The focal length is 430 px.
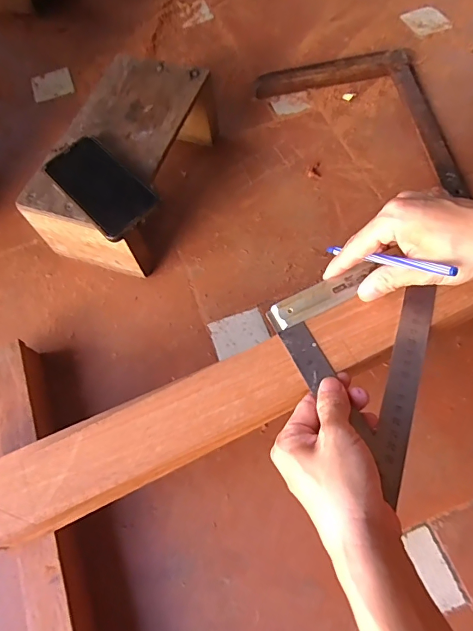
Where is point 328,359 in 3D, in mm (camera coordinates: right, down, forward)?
(79, 38, 369)

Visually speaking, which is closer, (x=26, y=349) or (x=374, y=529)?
(x=374, y=529)

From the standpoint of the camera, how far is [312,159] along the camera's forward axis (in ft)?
2.208

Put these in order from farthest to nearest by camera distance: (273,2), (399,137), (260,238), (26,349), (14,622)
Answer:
(273,2)
(399,137)
(260,238)
(26,349)
(14,622)

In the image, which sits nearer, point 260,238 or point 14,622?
point 14,622

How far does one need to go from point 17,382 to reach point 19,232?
0.274 m

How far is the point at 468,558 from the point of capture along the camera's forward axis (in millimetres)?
433

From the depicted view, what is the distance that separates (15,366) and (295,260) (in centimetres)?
37.8

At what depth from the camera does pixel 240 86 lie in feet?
2.441

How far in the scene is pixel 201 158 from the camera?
694mm

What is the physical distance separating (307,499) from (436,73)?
2.432 ft

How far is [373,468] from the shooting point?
0.285 m

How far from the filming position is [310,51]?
0.782 meters

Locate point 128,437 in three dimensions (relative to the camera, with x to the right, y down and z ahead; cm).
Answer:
(-8.9, 10.0, 35.5)

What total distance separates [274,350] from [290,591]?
0.851 ft

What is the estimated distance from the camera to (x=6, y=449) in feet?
1.551

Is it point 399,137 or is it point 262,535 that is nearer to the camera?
point 262,535

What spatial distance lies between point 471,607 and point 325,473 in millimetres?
277

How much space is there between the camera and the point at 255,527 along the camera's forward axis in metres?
0.469

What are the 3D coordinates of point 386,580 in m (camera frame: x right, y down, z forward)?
(0.086, 0.152, 0.247)

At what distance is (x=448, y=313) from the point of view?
1.245 ft

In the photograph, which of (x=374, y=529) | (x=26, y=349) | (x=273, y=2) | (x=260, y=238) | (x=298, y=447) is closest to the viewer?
(x=374, y=529)

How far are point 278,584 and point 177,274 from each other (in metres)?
0.390
